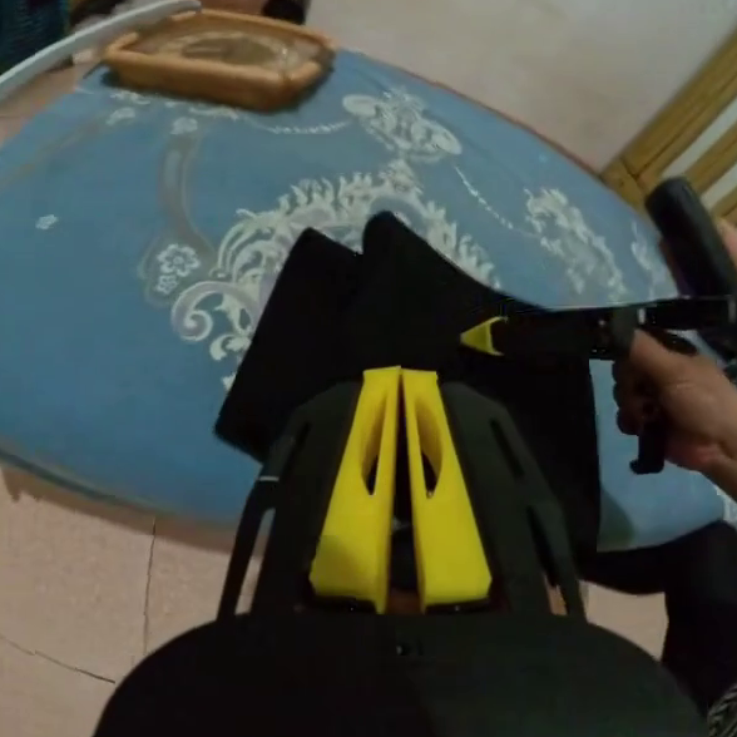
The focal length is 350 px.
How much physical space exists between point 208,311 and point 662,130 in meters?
3.577

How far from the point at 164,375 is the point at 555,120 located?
338.8 cm

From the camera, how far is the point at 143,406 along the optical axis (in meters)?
0.291

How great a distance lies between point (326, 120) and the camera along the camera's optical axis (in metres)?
0.607

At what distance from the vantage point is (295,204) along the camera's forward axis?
0.467 m

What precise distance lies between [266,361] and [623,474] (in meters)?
0.530

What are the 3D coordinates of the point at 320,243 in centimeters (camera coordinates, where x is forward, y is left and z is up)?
(42.1, 6.1, 15.4)

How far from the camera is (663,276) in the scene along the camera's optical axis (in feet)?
2.970

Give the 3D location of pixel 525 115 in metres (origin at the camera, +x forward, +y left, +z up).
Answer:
(2.324, -1.253, 2.138)

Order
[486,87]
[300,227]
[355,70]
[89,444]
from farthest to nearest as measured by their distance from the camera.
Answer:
1. [486,87]
2. [355,70]
3. [300,227]
4. [89,444]

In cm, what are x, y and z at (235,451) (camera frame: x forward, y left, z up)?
(30.1, 12.1, -7.3)

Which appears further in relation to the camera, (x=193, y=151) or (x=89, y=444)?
(x=193, y=151)

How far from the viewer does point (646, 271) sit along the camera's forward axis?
847 millimetres

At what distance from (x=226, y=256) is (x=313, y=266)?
10.6 centimetres

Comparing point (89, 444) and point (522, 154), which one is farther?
point (522, 154)

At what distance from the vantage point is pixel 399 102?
0.757m

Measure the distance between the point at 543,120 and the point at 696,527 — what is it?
3151mm

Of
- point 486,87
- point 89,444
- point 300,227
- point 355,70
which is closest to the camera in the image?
point 89,444

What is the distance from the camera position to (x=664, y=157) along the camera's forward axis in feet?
6.165

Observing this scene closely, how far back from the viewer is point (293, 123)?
0.571 m

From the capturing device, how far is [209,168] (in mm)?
450

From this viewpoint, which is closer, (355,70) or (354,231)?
(354,231)

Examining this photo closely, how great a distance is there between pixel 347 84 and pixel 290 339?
77.6 cm
